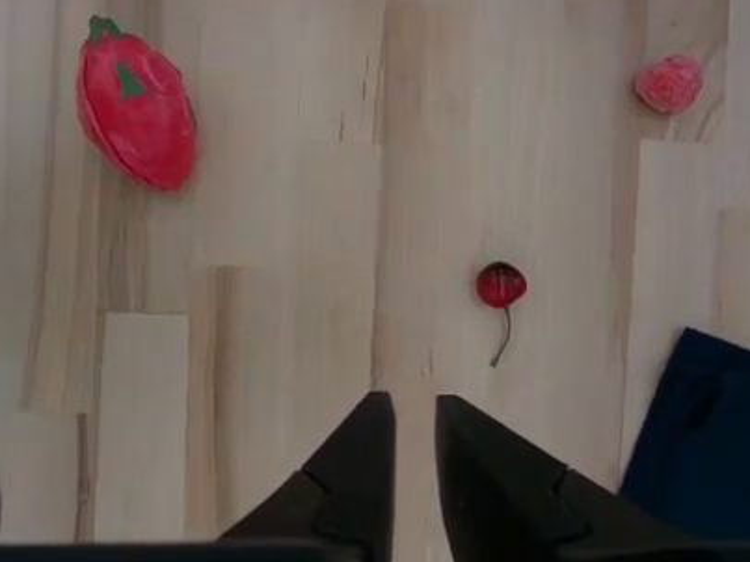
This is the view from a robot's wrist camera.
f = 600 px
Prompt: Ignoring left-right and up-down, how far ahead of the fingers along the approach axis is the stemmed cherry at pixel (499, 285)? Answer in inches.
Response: Close to 7.5 inches.

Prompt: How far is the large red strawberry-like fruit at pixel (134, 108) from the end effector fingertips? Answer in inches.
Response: 8.3 inches from the fingertips.

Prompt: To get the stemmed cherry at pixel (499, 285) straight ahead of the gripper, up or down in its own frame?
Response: Move the gripper down.

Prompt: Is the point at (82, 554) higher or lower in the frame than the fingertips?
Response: The point at (82, 554) is lower in the frame.

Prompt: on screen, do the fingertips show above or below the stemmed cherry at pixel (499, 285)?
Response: In the photo, the fingertips are below the stemmed cherry at pixel (499, 285).

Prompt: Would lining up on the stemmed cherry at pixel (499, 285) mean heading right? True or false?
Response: True.

